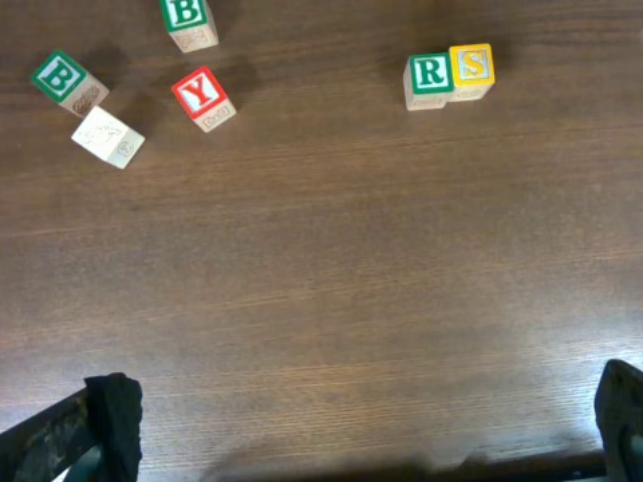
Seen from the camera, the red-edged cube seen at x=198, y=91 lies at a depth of 30.8 cm.
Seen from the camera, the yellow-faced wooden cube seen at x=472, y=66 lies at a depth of 31.4 cm.
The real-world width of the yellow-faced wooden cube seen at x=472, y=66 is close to 2.9 cm.
